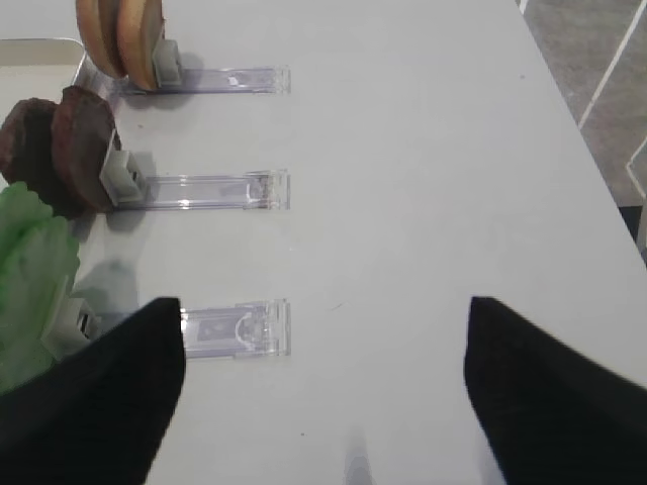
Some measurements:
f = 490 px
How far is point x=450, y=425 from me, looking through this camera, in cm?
30 centimetres
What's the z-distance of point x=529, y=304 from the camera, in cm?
35 centimetres
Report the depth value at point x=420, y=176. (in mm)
427 millimetres
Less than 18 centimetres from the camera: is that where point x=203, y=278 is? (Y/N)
N
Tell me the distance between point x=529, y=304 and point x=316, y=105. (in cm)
26 centimetres
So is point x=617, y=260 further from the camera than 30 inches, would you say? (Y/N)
N
